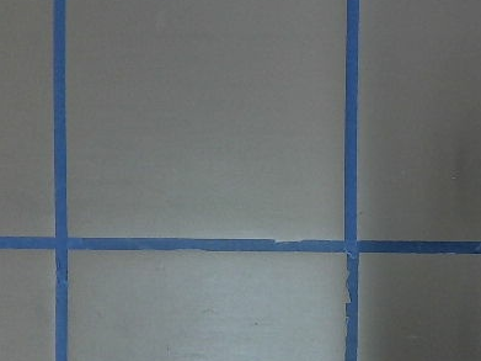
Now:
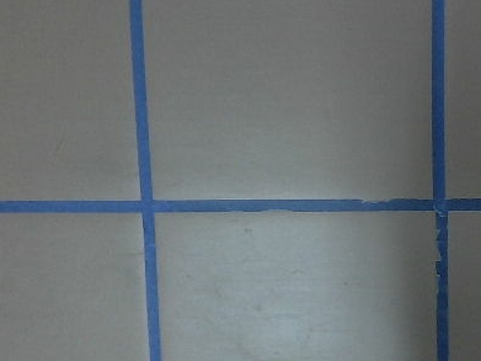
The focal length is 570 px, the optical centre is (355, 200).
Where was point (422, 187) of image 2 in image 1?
[334, 229]
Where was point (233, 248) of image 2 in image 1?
[144, 286]
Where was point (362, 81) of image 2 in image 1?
[276, 124]
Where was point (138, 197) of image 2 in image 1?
[52, 234]
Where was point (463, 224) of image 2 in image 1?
[373, 266]
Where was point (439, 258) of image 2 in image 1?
[350, 299]
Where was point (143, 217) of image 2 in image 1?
[56, 254]
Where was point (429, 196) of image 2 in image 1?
[341, 237]
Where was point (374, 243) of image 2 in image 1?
[285, 283]
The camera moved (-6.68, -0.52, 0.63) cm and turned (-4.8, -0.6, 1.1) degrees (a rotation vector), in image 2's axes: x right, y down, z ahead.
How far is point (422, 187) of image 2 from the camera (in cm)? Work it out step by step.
Match in image 1: (334, 229)
Lens distortion: small
Corrected for the turn = (334, 229) rotated by (4.8, 0.6, -1.1) degrees = (340, 182)
Shift in x = 340 - 422 = -82 px
Pixels from centre = 340 - 355 = -15 px
Depth = (focal length × move right - pixels from centre × move ahead) / shift = (570 × (-6.68) - (-15) × 0.63) / (-82) = (-3807.6 - (-9.45)) / (-82) = -3798.15 / (-82) = 46.3 cm
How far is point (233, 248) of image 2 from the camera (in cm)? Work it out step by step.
Match in image 1: (144, 286)
Lens distortion: small
Corrected for the turn = (144, 286) rotated by (4.8, 0.6, -1.1) degrees = (154, 241)
Shift in x = 154 - 233 = -79 px
Pixels from centre = 154 - 355 = -201 px
Depth = (focal length × move right - pixels from centre × move ahead) / shift = (570 × (-6.68) - (-201) × 0.63) / (-79) = (-3807.6 - (-126.63)) / (-79) = -3680.97 / (-79) = 46.6 cm
